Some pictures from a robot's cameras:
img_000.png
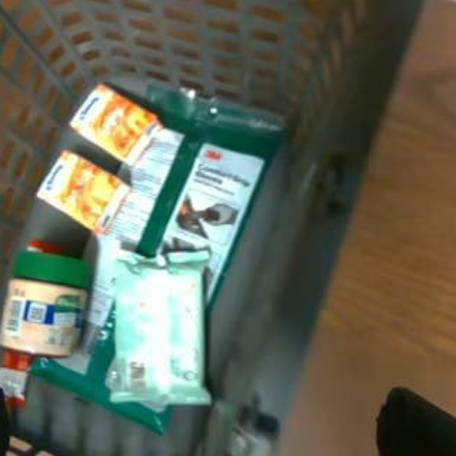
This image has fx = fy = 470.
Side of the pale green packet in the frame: left.
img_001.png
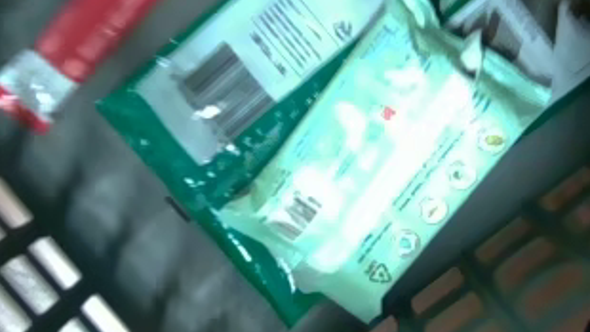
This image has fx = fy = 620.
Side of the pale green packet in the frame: right.
